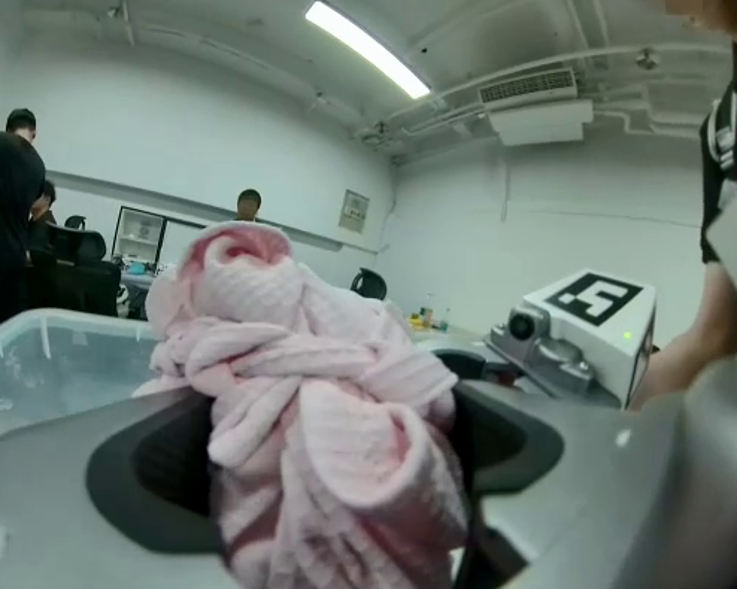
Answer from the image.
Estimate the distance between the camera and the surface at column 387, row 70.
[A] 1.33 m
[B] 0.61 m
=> [A] 1.33 m
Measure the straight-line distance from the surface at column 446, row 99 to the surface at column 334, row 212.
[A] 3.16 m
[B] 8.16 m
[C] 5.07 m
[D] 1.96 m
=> [D] 1.96 m
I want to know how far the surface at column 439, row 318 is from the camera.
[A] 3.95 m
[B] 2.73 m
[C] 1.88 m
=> [B] 2.73 m
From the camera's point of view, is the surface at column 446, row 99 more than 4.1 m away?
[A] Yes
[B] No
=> [B] No
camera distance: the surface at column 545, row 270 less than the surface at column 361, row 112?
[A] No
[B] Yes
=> [B] Yes
